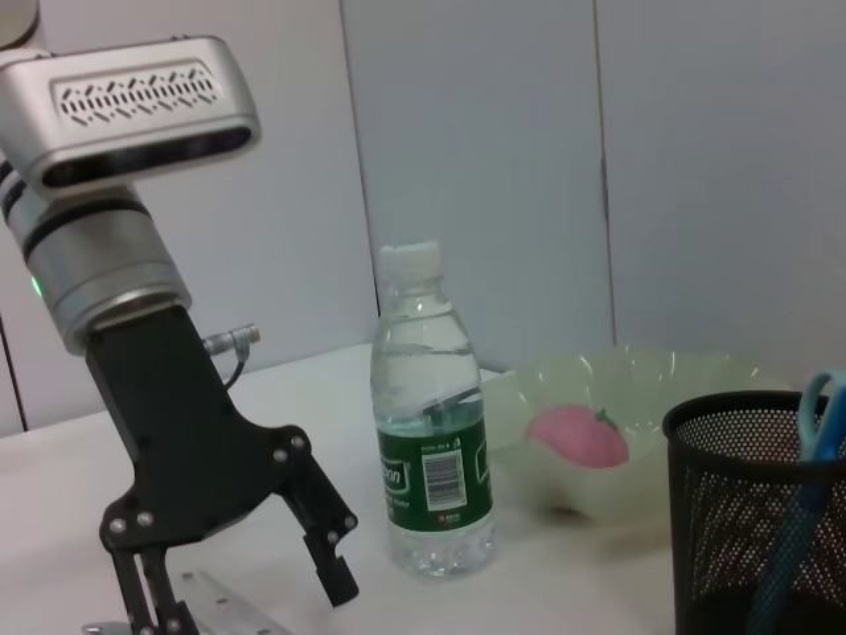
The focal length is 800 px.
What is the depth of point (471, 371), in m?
0.42
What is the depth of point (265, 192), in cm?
89.7
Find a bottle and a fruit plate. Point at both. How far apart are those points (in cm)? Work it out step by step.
Bottle: pixel (424, 369), depth ≈ 41.1 cm
Fruit plate: pixel (629, 382), depth ≈ 59.7 cm
Gap across the image ≈ 15.2 cm
Depth gap = 59.7 - 41.1 = 18.6 cm
Straight-line distance = √(gap across the image² + depth gap²) = √(15.2² + 18.6²) = 24.0 cm
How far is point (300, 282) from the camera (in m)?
0.94
